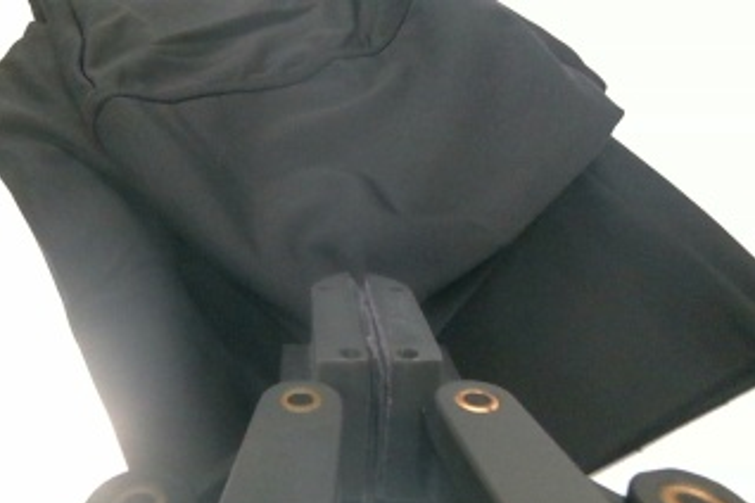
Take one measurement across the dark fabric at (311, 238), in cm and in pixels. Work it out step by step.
True span: about 21.2 cm
Endpoints: (39, 238), (730, 238)
Span in pixels = 730 - 39 = 691 px
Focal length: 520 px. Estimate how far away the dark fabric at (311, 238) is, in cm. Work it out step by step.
Depth = focal length * true span / span in pixels = 520 * 21.2 / 691 = 16.0 cm
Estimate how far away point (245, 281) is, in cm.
14.6
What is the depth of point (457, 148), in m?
0.161
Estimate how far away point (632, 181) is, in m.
0.168
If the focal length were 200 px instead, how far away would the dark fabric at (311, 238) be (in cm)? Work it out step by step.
Depth = focal length * true span / span in pixels = 200 * 21.2 / 691 = 6.1 cm
